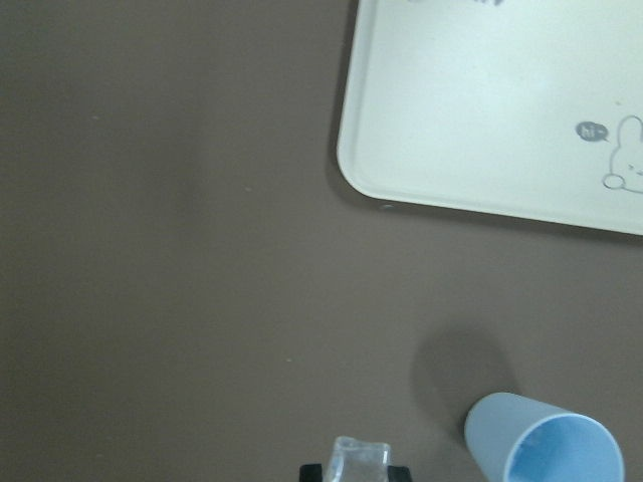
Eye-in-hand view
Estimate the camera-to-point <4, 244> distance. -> 320 millimetres
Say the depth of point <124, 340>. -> 327 millimetres
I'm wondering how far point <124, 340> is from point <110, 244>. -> 68 millimetres
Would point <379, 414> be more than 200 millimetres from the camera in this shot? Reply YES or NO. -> YES
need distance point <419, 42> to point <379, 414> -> 283 millimetres
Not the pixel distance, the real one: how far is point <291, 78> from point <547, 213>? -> 221 millimetres
